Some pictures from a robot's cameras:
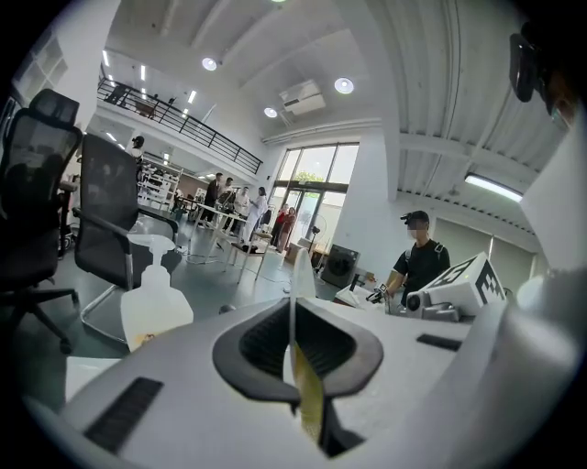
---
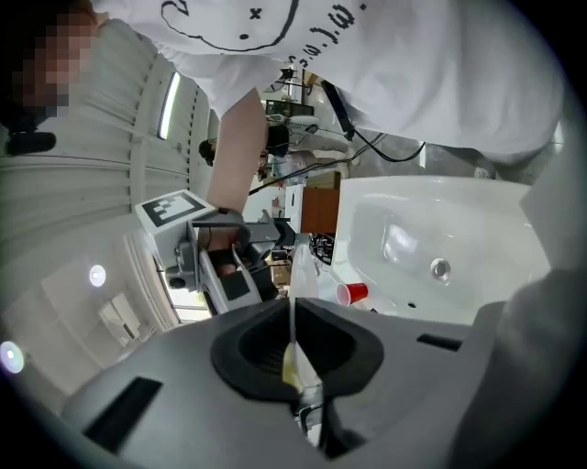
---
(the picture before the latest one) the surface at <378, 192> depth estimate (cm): 324
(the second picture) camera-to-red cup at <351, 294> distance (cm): 35
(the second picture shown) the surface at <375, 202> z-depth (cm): 38
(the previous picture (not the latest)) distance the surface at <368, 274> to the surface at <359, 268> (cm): 31
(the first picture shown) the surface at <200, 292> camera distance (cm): 112
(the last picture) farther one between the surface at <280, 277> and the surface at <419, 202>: surface at <280, 277>
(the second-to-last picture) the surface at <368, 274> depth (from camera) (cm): 281
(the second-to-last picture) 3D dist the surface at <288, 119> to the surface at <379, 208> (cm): 504
